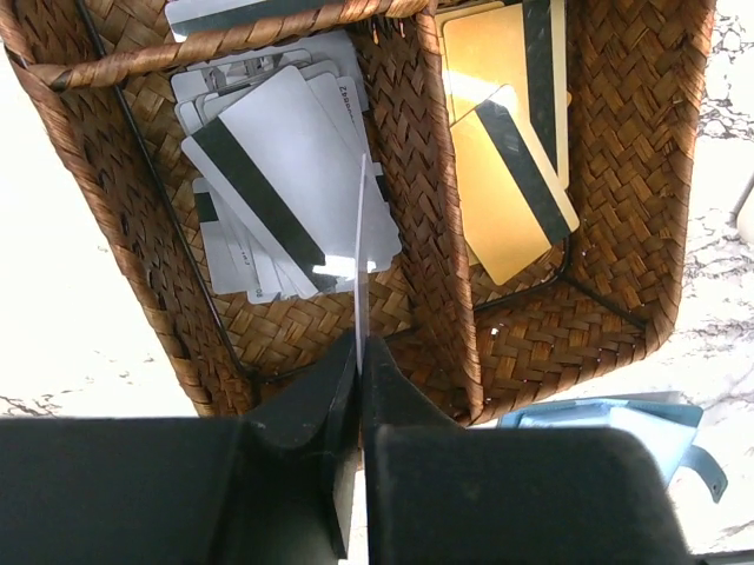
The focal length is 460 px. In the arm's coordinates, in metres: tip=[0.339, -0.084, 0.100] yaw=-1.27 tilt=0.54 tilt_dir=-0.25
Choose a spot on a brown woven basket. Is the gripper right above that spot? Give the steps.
Brown woven basket: at (424, 236)
Going straight down, the gripper lands at: (319, 268)
Gap right in the picture ≈ 0.037 m
Gap up in the picture ≈ 0.022 m
Picture right, in the arm's axes = (cos(yaw), sin(yaw)) = (cos(-1.27), sin(-1.27)) = (0.296, -0.955)
Picture up, in the arm's axes = (-sin(yaw), cos(yaw)) = (0.955, 0.296)
Move = gap right × picture right + gap up × picture up = 0.037 × (0.296, -0.955) + 0.022 × (0.955, 0.296) = (0.032, -0.029) m
Goal = tip + move = (0.339, -0.084) + (0.032, -0.029) = (0.371, -0.113) m
Distance to move = √(0.032² + (-0.029)²) = 0.043 m
Lined up (within 0.02 m)? 0.043 ≥ 0.02, so no
